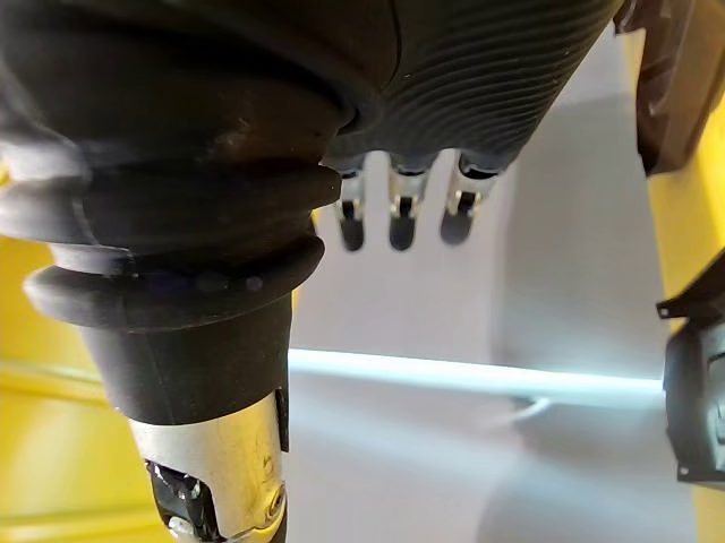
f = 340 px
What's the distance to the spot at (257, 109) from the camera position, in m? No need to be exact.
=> about 0.05 m
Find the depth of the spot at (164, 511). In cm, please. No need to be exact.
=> about 9 cm
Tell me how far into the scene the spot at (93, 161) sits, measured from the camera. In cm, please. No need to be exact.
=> about 5 cm
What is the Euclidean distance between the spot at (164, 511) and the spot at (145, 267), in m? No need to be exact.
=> about 0.08 m
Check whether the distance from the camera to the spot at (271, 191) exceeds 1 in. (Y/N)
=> Y
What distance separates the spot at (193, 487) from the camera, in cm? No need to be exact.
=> about 9 cm
